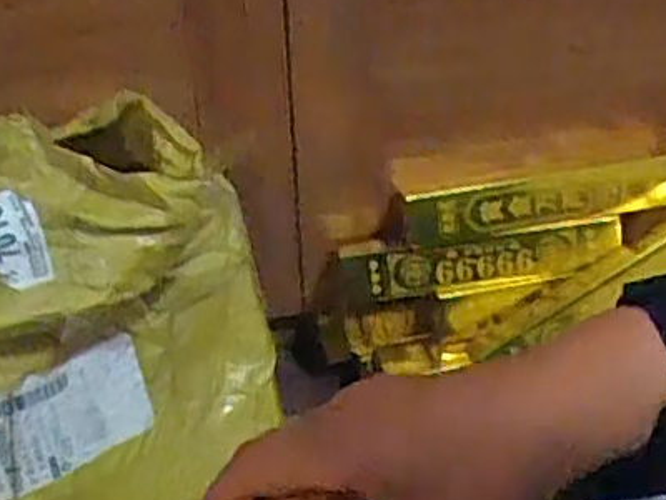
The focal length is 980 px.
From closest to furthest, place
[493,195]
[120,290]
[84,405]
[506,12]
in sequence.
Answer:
[120,290], [84,405], [506,12], [493,195]

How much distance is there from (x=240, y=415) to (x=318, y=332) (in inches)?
6.67

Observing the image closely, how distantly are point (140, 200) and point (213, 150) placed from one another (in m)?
0.252

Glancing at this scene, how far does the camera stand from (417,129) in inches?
33.79

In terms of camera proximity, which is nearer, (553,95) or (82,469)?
(82,469)

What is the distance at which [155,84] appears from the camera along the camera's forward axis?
77.2 centimetres

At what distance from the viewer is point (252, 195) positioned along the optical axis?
83.7 cm

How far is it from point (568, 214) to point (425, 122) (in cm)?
14.6

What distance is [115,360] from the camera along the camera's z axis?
0.648 m

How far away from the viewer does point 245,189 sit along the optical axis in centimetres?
83.3

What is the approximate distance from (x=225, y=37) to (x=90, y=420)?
29.6 cm

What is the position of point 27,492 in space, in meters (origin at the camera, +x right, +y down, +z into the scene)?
(-0.197, 0.156, 0.627)

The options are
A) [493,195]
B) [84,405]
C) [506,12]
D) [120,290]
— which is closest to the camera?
[120,290]

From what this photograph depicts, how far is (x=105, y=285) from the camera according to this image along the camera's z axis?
1.842 ft

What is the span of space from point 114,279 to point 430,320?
353 millimetres

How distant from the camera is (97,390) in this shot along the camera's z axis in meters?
0.641

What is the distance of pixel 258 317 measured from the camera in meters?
0.725

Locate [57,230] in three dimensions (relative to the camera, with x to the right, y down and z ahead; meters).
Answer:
(-0.159, -0.011, 0.570)

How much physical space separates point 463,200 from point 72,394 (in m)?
0.349

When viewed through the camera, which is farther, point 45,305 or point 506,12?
point 506,12

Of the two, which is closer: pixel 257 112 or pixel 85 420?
pixel 85 420

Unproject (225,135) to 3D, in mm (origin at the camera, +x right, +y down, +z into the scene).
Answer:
(-86, -91, 792)

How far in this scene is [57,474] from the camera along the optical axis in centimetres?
63.5
